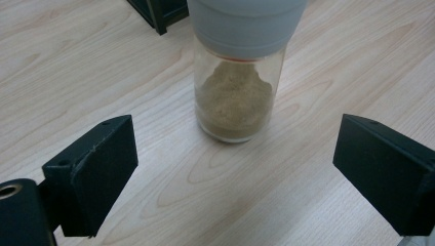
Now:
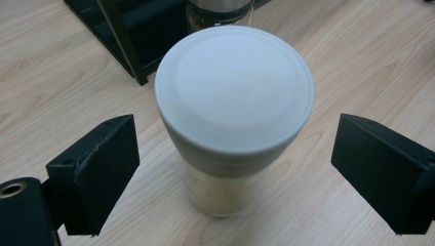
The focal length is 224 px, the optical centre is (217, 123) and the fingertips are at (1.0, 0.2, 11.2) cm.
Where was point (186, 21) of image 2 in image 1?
out of view
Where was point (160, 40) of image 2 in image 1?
out of view
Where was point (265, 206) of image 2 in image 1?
[272, 140]
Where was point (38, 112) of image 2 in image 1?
[65, 53]
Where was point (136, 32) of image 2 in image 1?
out of view
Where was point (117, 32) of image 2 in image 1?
out of view
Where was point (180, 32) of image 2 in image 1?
out of view
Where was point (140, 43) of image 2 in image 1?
out of view
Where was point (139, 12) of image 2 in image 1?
out of view
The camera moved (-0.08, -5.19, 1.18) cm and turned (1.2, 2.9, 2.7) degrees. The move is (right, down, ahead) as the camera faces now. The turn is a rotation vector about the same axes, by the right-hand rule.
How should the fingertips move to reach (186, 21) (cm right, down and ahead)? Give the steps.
In image 1: out of view, so can't triangulate
Depth ≈ 28.4 cm
Right of the camera ≈ -4.0 cm
Down from the camera ≈ -13.1 cm
From the fingertips = (right, down, depth) - fingertips = (-4.0, -13.1, 28.4) - (1.0, 0.2, 11.2) = (-5.0, -13.3, 17.2) cm
If I closed now, would that point be between the fingertips? no
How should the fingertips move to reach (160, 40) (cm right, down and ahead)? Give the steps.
In image 1: out of view, so can't triangulate
Depth ≈ 26.7 cm
Right of the camera ≈ -6.9 cm
Down from the camera ≈ -10.0 cm
From the fingertips = (right, down, depth) - fingertips = (-6.9, -10.0, 26.7) - (1.0, 0.2, 11.2) = (-7.9, -10.2, 15.5) cm
If I closed now, would that point be between the fingertips? no
